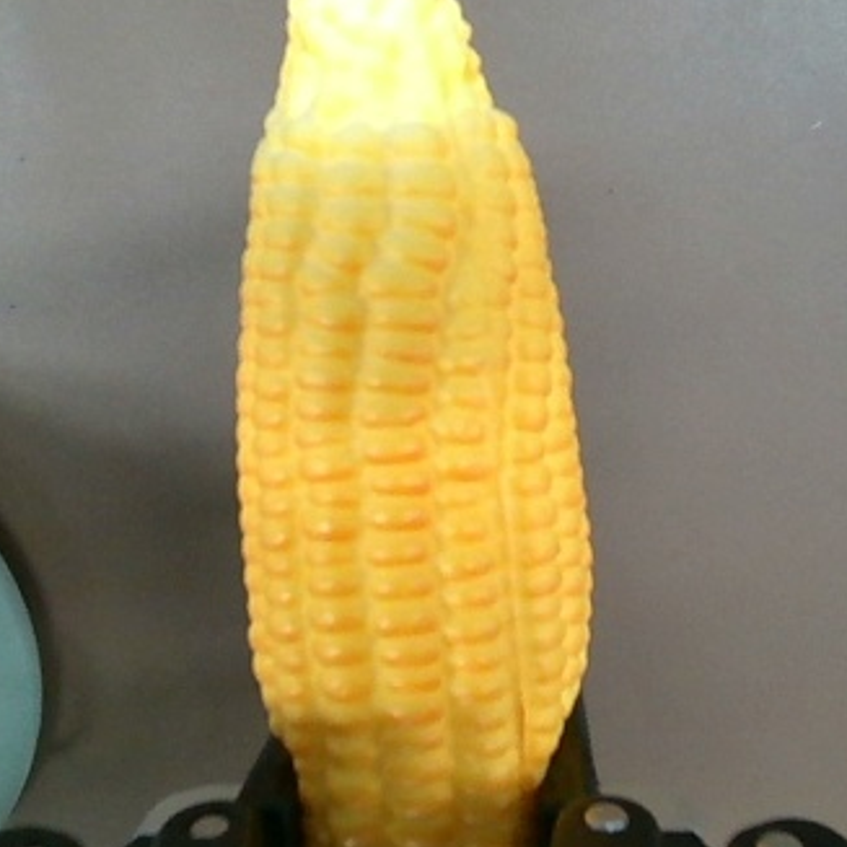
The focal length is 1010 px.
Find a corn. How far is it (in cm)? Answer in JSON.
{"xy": [407, 428], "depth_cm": 11.8}
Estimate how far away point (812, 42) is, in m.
0.364
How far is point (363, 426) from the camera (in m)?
0.118
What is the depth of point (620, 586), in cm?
42.6
